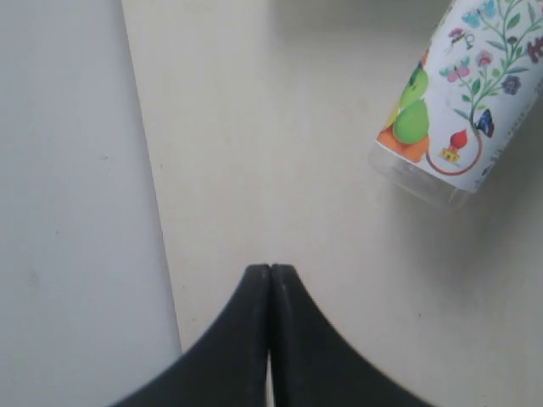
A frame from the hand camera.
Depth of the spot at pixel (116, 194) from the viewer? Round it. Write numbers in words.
thirty-six centimetres
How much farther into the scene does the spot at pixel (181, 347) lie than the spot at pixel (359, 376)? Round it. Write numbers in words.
thirty-four centimetres
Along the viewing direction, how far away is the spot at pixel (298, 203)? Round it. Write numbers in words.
thirty-three centimetres
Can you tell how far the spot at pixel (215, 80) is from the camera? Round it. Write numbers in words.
thirty-six centimetres
